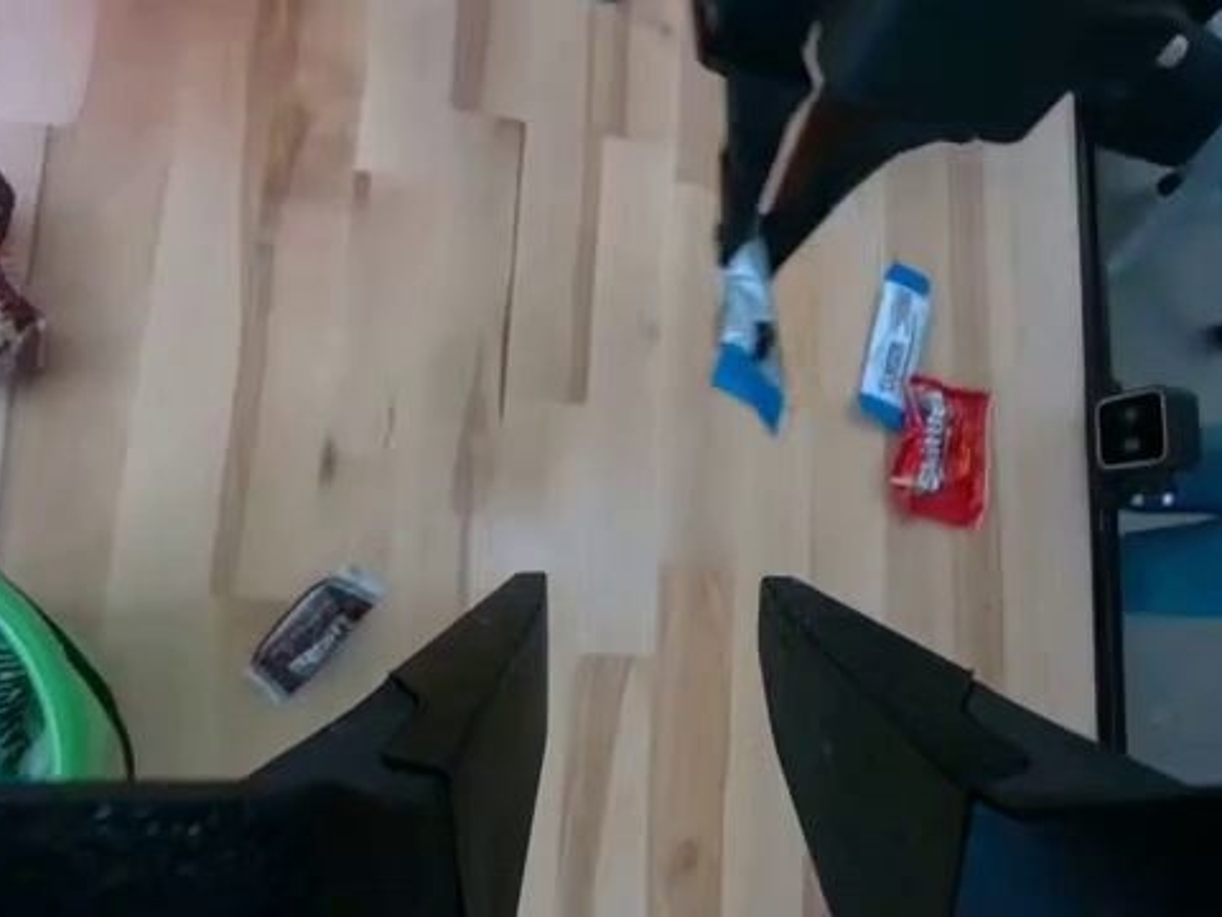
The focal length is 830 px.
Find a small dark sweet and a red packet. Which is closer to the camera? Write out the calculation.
Small dark sweet: at (1, 322), depth ≈ 35.6 cm
Red packet: at (940, 462), depth ≈ 46.5 cm
Comparison: 35.6 < 46.5
Closer to the camera: small dark sweet
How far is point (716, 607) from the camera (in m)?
0.437
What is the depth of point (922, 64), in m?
0.153
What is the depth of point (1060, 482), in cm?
49.6
